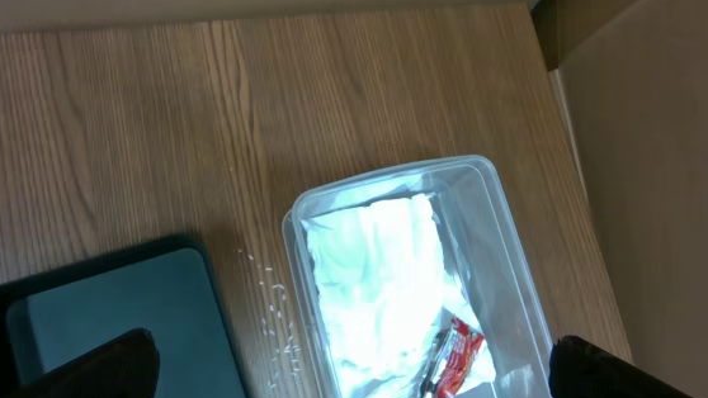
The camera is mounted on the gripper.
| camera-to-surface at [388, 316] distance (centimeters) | 40.1 |
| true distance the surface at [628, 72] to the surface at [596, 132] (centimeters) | 7.8 |
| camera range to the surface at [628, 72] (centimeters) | 46.2 |
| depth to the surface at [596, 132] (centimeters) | 51.3 |
